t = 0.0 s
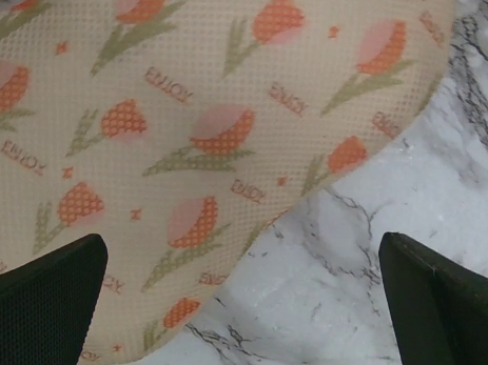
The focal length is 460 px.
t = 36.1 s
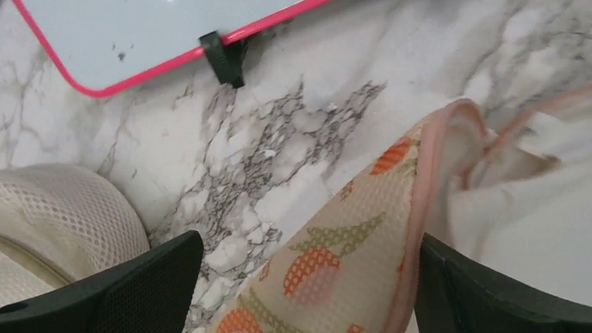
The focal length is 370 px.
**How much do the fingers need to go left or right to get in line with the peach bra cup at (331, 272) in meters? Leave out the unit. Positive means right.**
0.011

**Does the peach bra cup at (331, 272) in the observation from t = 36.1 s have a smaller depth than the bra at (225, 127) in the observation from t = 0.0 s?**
yep

